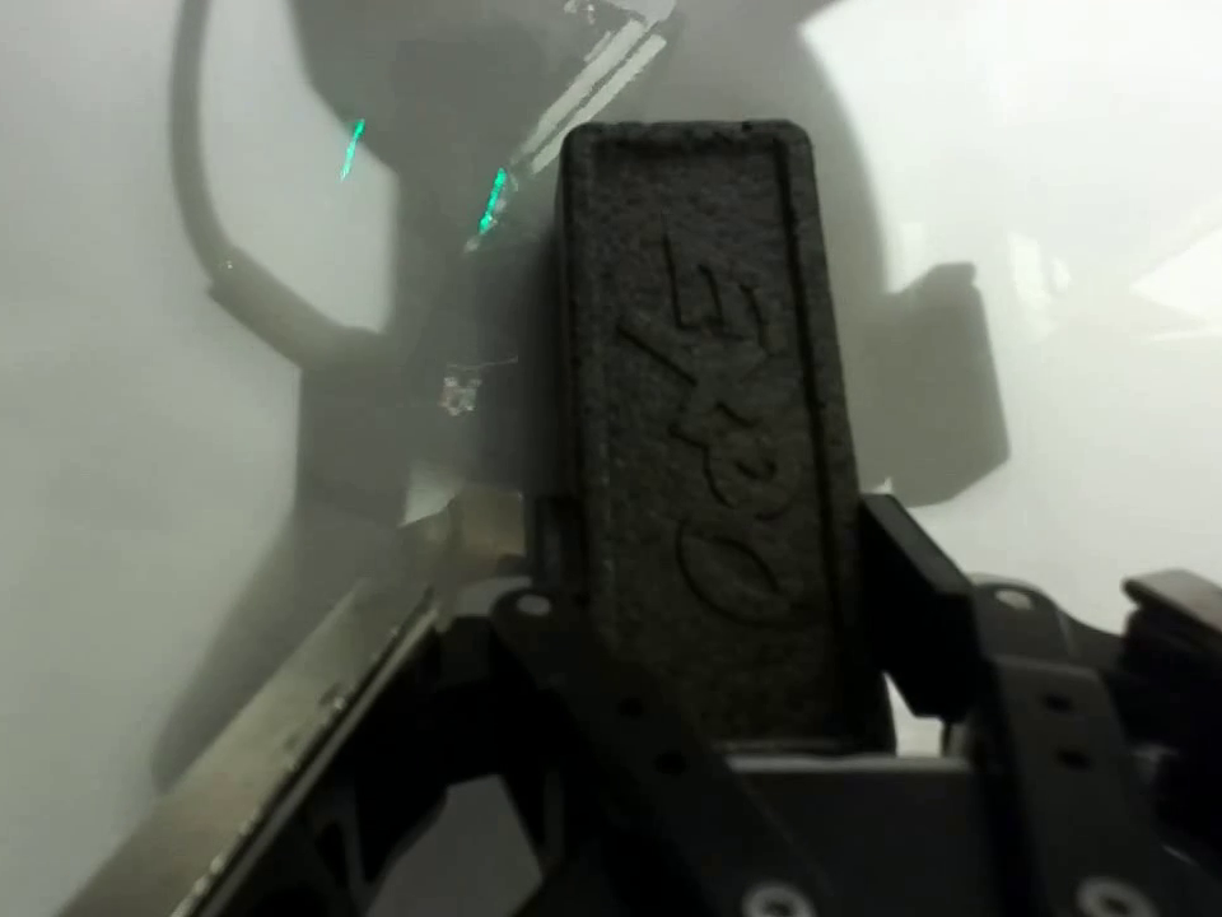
Q: will need to grip the dark eraser, how wide is it
A. 9 cm
B. 2 cm
C. 5 cm
A: C
Q: how long is the dark eraser actually, not in the image
A. 21 cm
B. 11 cm
A: B
